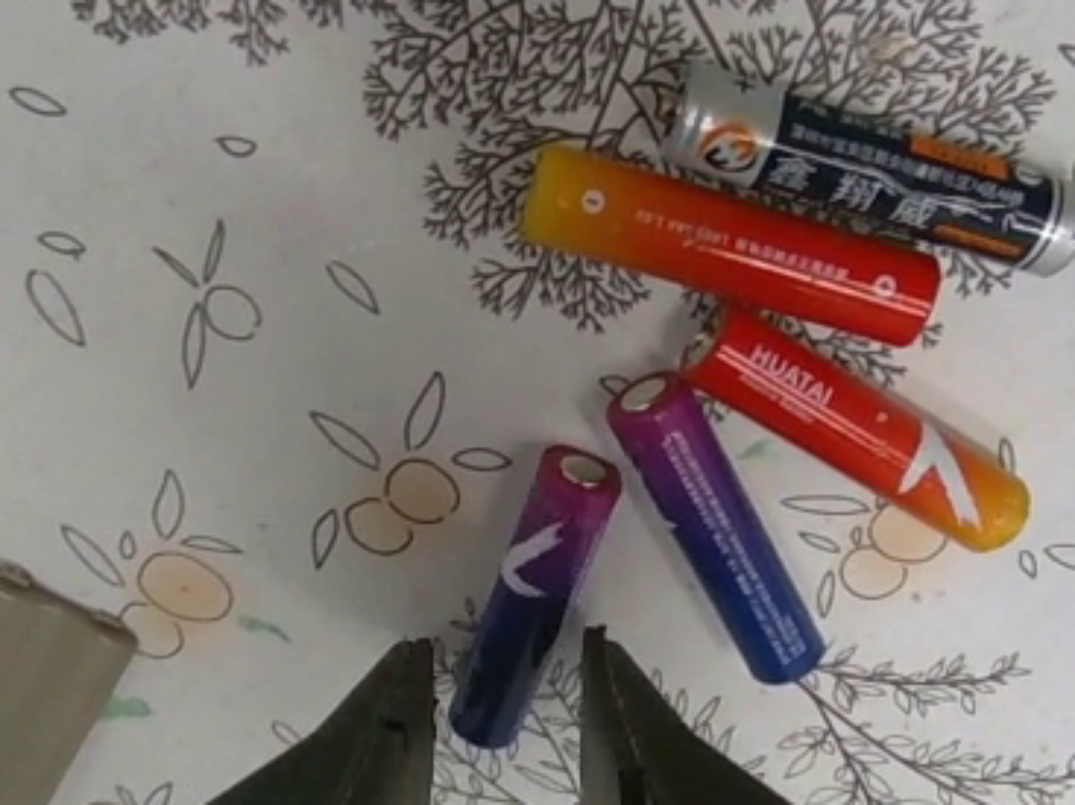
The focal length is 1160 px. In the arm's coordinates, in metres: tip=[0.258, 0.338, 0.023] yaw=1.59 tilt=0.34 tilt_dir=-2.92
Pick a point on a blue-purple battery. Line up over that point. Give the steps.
Blue-purple battery: pixel (663, 428)
Going straight down, the gripper lands at: (506, 664)
Error right in the picture ~ 0.018 m
Error up in the picture ~ 0.036 m
Picture right, in the arm's axes = (cos(yaw), sin(yaw)) = (cos(1.59), sin(1.59)) = (-0.019, 1.000)
Picture up, in the arm's axes = (-sin(yaw), cos(yaw)) = (-1.000, -0.019)
Move = error right * picture right + error up * picture up = 0.018 * (-0.019, 1.000) + 0.036 * (-1.000, -0.019) = (-0.036, 0.017) m
Target = tip + move = (0.258, 0.338) + (-0.036, 0.017) = (0.222, 0.355) m
Length of the move = sqrt((-0.036)**2 + 0.017**2) = 0.040 m
Lined up already (within 0.02 m)? 0.040 >= 0.02, so no
